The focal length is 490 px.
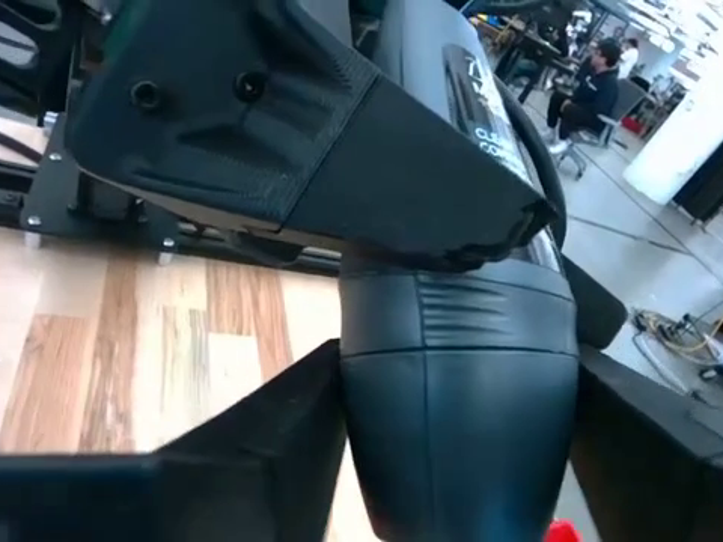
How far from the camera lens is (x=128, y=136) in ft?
0.284

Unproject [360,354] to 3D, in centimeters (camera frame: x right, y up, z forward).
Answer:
(0.0, -1.4, 8.4)

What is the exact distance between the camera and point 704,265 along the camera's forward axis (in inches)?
182.27

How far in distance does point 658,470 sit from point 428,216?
0.049m

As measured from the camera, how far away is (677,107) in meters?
4.883

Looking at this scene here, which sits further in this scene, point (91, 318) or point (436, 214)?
point (91, 318)

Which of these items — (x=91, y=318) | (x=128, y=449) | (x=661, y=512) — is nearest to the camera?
(x=661, y=512)

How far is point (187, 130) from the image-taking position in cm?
8.6

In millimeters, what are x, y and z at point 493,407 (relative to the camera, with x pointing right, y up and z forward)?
(21, -22, 77)

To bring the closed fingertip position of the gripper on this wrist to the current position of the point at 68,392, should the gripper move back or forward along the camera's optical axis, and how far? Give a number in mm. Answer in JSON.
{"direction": "forward", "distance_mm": 262}

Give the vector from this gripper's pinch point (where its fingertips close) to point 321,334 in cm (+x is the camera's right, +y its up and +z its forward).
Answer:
(-6.1, -4.8, 41.4)

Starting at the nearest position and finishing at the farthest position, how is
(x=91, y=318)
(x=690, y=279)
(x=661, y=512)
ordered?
(x=661, y=512), (x=91, y=318), (x=690, y=279)

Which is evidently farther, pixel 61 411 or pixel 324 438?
pixel 61 411

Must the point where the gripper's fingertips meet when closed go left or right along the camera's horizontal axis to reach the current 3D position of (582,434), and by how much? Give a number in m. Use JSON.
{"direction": "right", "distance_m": 0.020}

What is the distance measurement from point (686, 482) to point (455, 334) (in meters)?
0.037

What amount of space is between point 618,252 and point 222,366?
416.9 centimetres

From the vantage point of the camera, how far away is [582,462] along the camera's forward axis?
0.086 meters

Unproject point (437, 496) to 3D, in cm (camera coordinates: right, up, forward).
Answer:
(1.2, -3.6, 7.7)

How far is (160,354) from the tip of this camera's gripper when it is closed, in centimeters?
37.1

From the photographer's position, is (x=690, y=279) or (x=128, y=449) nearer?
(x=128, y=449)

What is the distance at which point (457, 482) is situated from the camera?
7.7cm

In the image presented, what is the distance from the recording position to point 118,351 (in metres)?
0.411

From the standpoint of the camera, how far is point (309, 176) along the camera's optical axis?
2.94 inches

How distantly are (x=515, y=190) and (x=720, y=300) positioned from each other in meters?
5.060

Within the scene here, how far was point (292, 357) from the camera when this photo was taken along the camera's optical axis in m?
0.481

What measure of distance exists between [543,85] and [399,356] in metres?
5.120

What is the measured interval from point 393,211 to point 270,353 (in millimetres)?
417
